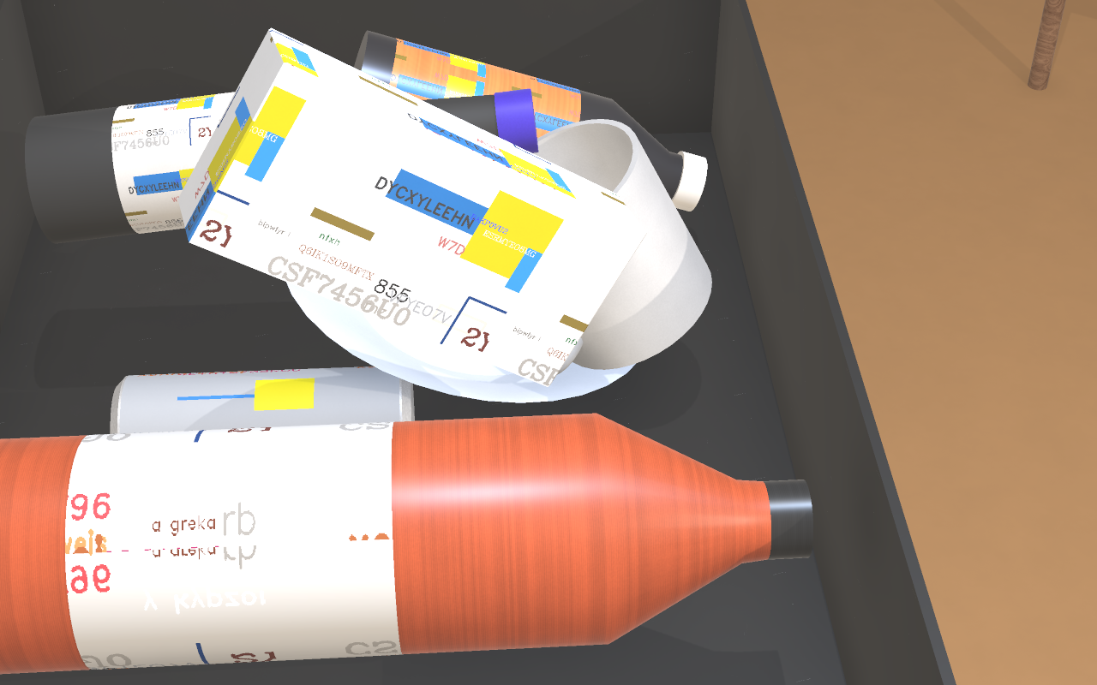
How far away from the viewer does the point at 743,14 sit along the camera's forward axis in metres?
0.90

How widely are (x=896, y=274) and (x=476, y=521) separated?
5.308 ft

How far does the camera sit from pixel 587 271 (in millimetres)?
707

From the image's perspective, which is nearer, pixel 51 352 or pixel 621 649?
pixel 621 649

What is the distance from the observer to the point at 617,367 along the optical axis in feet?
2.63

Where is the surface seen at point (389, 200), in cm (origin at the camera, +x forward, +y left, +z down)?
(66.5, 6.2, -5.5)

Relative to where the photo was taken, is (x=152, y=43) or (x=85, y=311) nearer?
(x=85, y=311)

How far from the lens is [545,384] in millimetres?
728

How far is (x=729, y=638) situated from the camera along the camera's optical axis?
0.72m

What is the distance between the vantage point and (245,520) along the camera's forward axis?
0.60 m

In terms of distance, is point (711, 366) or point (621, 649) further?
point (711, 366)

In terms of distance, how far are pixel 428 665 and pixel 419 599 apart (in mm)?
112

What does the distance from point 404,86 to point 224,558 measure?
321 millimetres

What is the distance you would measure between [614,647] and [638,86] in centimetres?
40.0

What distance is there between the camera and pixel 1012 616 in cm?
171.6

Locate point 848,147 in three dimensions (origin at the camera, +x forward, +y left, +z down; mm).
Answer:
(2373, -418, -271)

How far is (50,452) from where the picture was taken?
624mm
